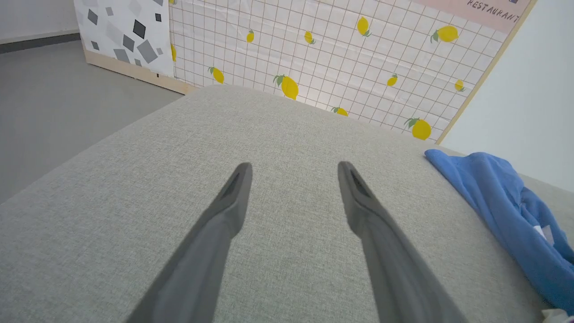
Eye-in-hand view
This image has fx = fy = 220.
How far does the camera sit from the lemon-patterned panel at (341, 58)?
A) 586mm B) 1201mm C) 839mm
C
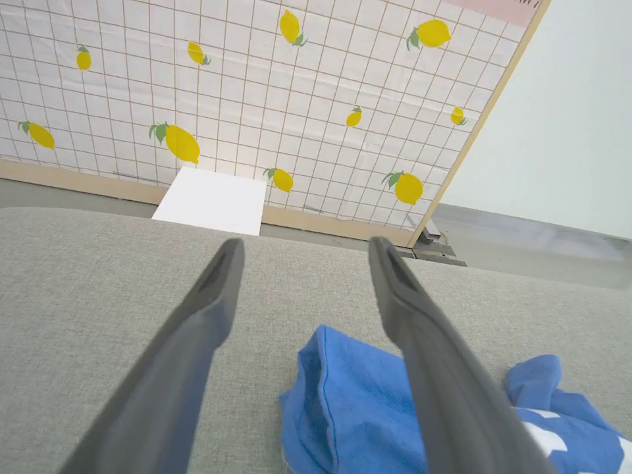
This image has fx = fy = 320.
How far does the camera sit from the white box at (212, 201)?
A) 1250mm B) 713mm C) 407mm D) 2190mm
B
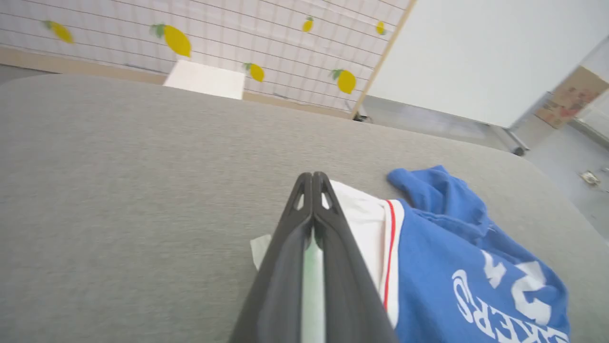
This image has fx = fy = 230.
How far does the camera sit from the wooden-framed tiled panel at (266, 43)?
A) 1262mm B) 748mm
B
